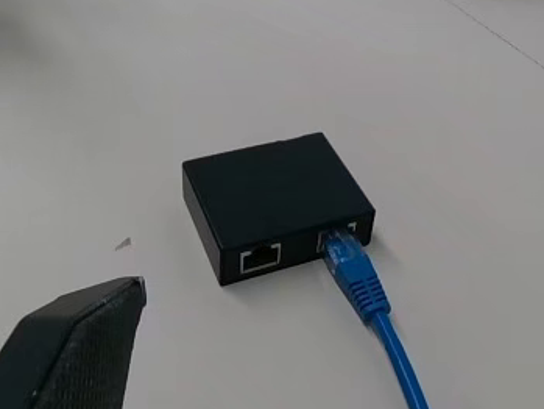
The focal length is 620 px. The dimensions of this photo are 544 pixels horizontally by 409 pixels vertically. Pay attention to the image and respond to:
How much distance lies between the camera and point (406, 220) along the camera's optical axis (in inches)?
9.20

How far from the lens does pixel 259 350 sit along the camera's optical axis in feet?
0.62

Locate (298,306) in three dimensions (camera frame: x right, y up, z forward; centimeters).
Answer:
(0.9, -3.4, 20.2)

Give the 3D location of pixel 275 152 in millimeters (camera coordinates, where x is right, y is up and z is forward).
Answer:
(1, 19, 226)

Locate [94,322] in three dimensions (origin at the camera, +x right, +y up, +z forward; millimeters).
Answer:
(-23, -15, 79)

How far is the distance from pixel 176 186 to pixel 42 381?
0.578ft

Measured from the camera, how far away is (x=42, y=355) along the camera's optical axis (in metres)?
0.07

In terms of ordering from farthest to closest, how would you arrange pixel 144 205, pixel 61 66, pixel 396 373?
pixel 61 66 → pixel 144 205 → pixel 396 373

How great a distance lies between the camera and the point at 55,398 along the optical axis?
0.07m

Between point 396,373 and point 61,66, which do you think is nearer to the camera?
point 396,373

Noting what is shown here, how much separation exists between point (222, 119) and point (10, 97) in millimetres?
92

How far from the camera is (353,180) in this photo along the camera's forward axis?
218 mm

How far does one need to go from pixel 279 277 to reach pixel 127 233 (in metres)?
0.06

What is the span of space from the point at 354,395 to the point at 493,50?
22.9 centimetres

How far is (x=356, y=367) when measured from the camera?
18.6 cm

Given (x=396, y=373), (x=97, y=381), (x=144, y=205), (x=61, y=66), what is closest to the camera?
(x=97, y=381)

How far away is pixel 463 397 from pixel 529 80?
19.8cm

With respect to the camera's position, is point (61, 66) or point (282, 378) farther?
point (61, 66)

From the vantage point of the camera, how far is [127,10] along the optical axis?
0.33 meters

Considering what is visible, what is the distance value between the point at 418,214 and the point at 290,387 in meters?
0.09

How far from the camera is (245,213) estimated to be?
0.669 ft

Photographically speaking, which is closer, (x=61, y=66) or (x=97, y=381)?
(x=97, y=381)

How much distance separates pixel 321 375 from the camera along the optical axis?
0.601ft
